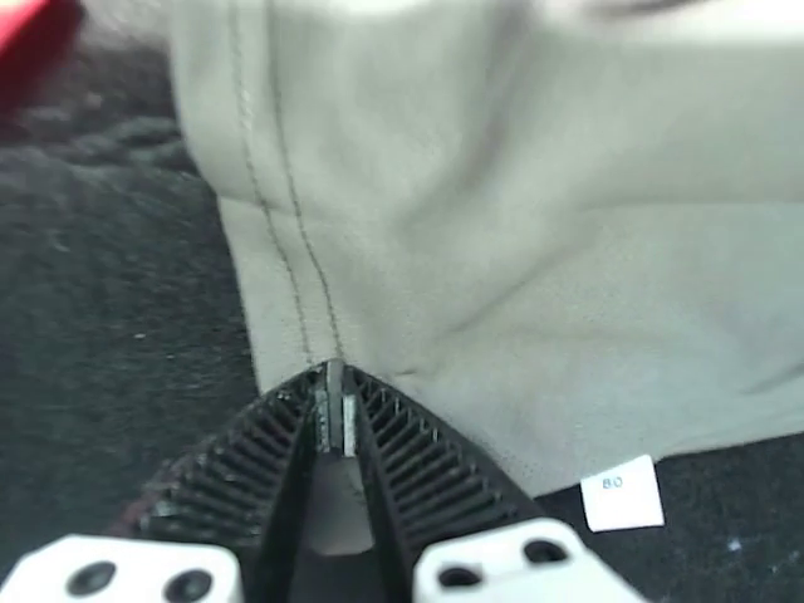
depth of the shirt at (503, 251): 14.2 cm.
depth of the small white label at (616, 490): 16.3 cm.
the small white label at (616, 490) width estimate: 2.1 cm.
